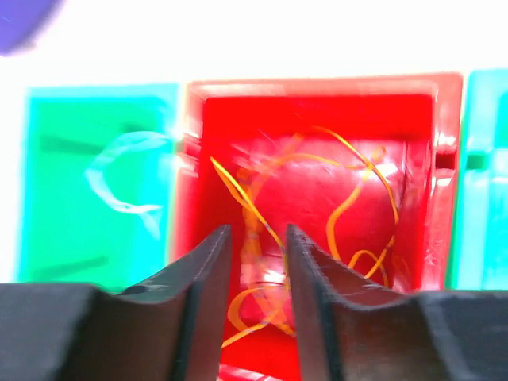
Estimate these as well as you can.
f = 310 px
the adjoining green bin at pixel x=78, y=238 from gripper fingertips:
15.4 cm
